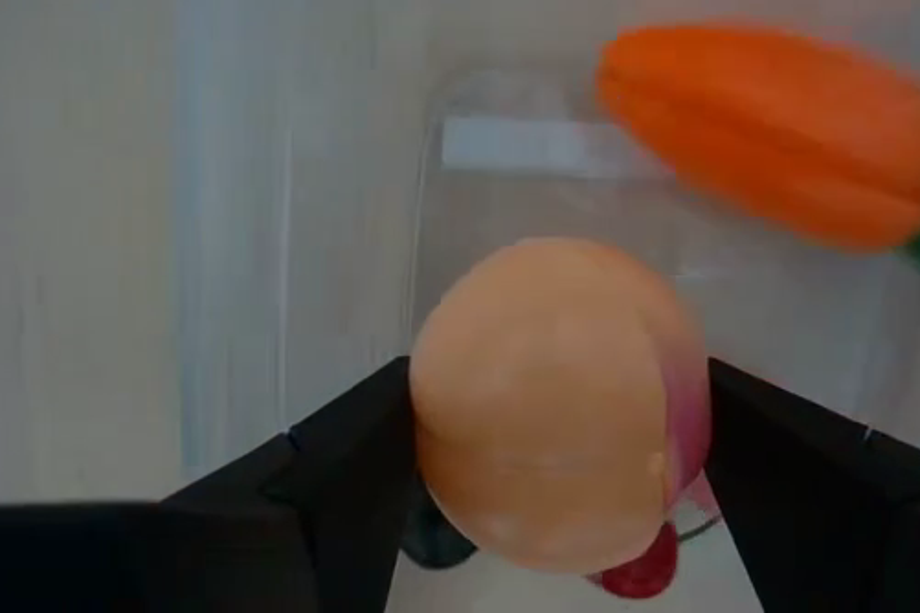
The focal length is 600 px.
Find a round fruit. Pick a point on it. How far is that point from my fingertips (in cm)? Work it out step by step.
Where the fingertips would meet: pixel (558, 392), depth ≈ 11.0 cm
Round fruit: pixel (559, 402), depth ≈ 8.0 cm
Ahead = object depth - fingertip depth = 8.0 - 11.0 = -3.0 cm
Right of the fingertips ≈ -0.3 cm
Down from the fingertips ≈ -0.4 cm
Total distance = √(ahead² + right² + down²) = √((-3.0)² + (-0.3)² + (-0.4)²) = 3.0 cm
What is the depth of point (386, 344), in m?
0.150
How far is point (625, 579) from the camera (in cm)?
14.2
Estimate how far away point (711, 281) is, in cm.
15.2
